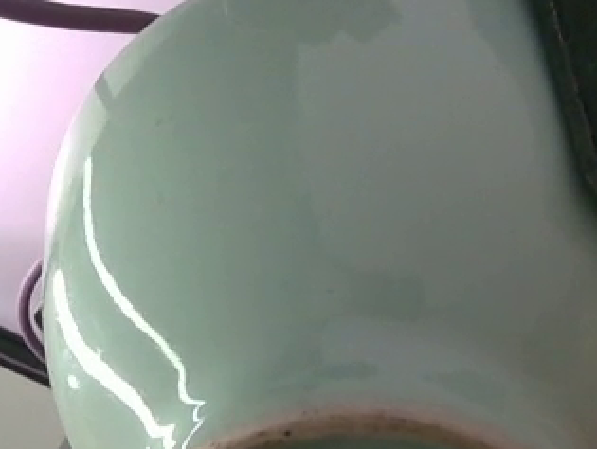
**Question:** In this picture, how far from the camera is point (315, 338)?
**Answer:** 7.8 centimetres.

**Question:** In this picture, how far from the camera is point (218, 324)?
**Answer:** 8.3 centimetres.

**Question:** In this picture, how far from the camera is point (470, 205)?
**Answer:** 8.4 centimetres.

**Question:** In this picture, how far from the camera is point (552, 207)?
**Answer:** 8.6 centimetres.

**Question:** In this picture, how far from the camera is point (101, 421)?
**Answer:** 9.7 centimetres.

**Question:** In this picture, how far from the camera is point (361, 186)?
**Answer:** 8.4 centimetres.

